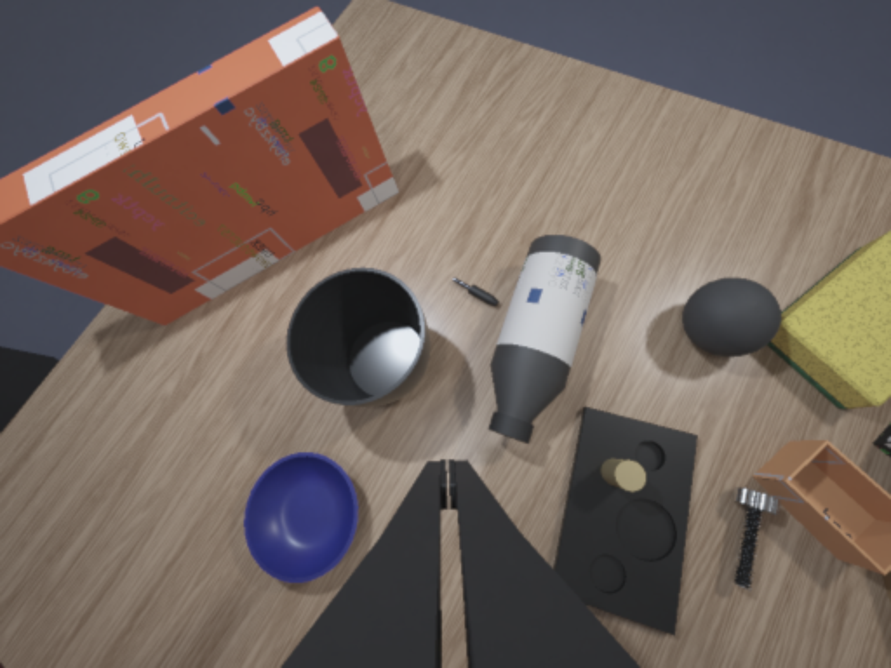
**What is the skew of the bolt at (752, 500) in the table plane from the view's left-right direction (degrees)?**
70

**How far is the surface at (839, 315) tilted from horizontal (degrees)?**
0

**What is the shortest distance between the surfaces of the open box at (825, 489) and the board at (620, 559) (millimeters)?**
41

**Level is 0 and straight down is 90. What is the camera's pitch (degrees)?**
72

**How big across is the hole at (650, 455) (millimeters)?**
21

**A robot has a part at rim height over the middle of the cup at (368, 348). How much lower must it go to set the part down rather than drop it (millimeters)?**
78

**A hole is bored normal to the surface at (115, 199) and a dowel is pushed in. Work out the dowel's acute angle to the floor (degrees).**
0

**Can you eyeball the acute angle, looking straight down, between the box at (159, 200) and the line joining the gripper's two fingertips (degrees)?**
28

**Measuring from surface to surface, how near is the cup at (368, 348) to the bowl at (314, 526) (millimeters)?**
45

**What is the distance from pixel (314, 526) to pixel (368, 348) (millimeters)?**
143

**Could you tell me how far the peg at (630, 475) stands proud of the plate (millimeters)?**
34

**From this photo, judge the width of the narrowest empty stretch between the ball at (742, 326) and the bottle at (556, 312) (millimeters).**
66

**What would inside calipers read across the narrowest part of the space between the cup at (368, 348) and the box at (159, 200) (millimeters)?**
94

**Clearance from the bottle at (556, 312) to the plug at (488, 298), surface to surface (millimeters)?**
17

